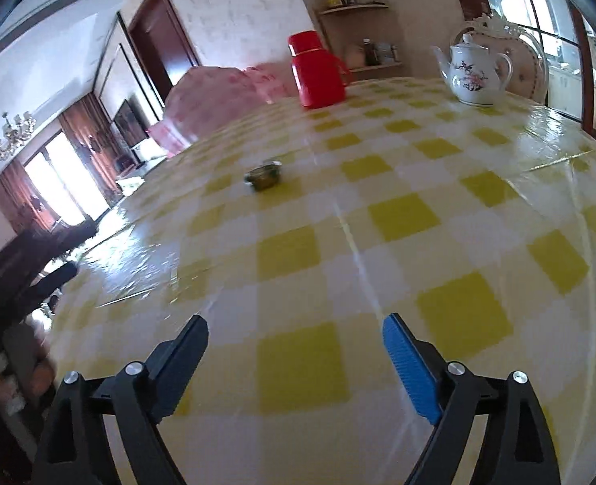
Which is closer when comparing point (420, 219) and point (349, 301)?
point (349, 301)

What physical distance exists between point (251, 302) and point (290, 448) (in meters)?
0.117

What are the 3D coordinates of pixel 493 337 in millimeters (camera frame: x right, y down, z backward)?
(120, 56, -108)

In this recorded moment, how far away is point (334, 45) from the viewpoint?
968 mm

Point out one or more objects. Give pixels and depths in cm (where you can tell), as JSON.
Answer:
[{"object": "yellow-checked table", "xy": [436, 210], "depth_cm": 20.3}, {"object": "red thermos", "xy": [317, 75], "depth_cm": 56.1}, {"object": "white flowered teapot", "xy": [474, 71]}]

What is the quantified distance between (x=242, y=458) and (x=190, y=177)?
1.749 feet

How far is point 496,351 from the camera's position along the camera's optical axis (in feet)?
0.332

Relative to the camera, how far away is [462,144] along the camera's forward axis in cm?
27.6

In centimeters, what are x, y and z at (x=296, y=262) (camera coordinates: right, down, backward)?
(-0.2, 1.7, -21.2)

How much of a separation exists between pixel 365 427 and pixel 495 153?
1.137ft

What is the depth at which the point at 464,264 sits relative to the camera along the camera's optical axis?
0.153 metres

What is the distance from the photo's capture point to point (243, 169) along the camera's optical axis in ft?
1.396

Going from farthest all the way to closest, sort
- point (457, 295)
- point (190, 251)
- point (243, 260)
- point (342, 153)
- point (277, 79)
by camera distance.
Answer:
1. point (277, 79)
2. point (342, 153)
3. point (190, 251)
4. point (243, 260)
5. point (457, 295)

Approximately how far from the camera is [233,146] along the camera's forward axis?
578 mm

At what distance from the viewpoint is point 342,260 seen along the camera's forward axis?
0.197m

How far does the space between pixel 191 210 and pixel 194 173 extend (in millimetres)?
203

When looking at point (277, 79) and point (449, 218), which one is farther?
point (277, 79)

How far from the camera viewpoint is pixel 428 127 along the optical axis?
339mm
